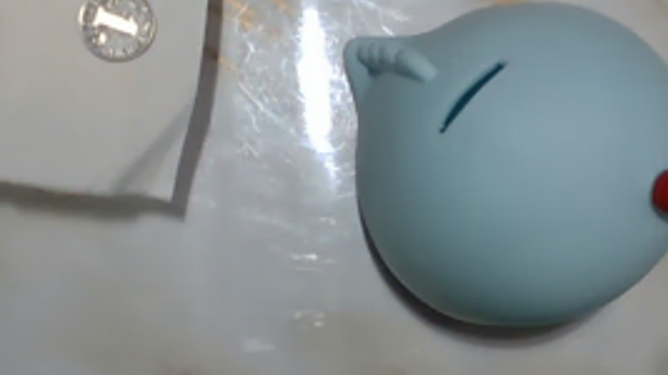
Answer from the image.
the depth at the coins? Give it in centimeters. It may not be in the frame, in which case answer n/a.
The camera is 38.1 cm from the coins.

